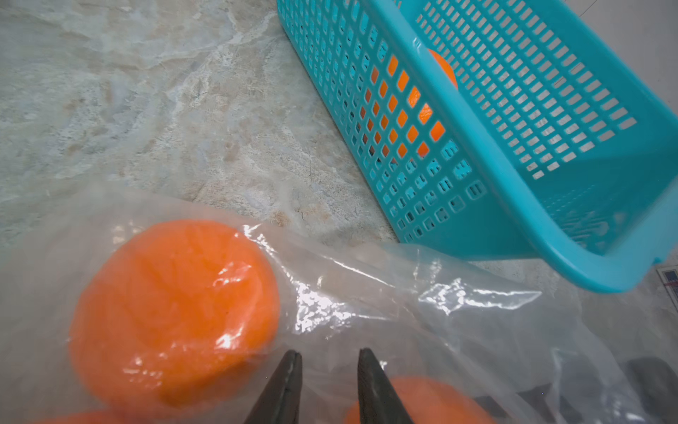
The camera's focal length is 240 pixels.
[request] How far does the camera sit from the point at <273, 112>? Use a full sentence.
[reply] Measured from the camera, the point at <273, 112> is 20.0 centimetres away.
[request] How far is the point at <306, 134> from where the picture was taken? Use a full sentence.
[reply] Measured from the camera, the point at <306, 134> is 20.2 centimetres away.
[request] If I'm looking through this camera, how far away is the point at <502, 197>? Use a full sentence.
[reply] The camera's distance to the point at <502, 197> comes out to 8.4 centimetres.
